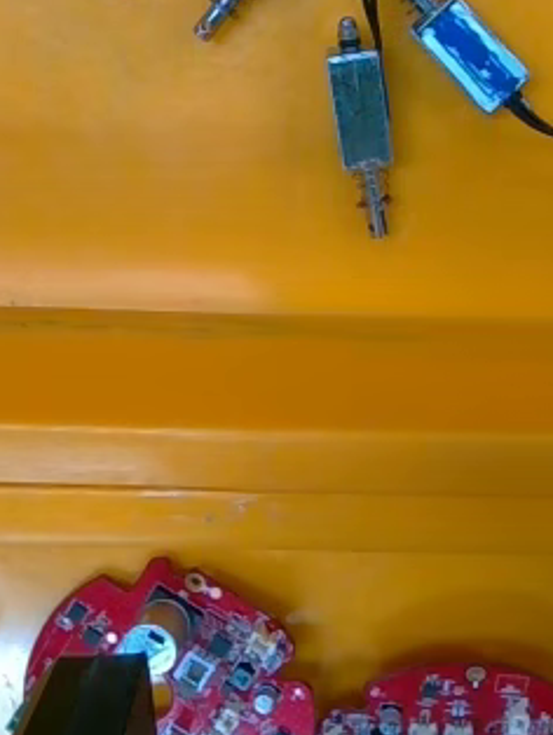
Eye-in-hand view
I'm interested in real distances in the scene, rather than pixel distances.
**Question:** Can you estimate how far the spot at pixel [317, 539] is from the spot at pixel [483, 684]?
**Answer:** roughly 10.5 cm

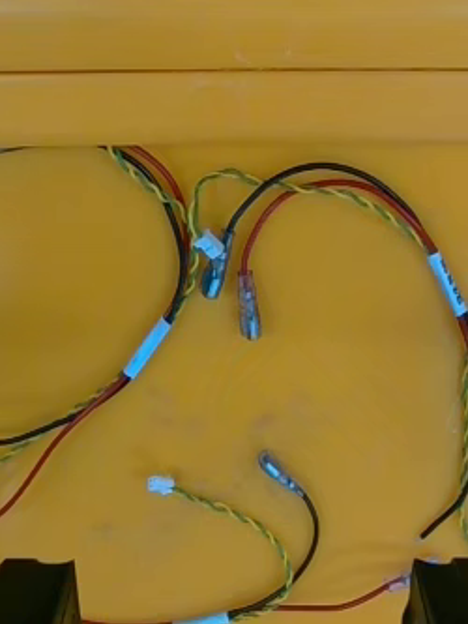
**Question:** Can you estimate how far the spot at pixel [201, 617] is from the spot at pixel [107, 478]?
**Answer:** roughly 7.5 cm

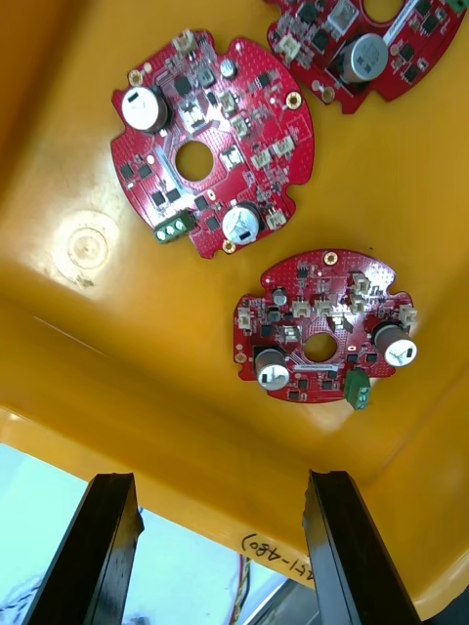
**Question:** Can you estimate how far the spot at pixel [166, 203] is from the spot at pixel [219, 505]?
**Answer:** roughly 14.0 cm

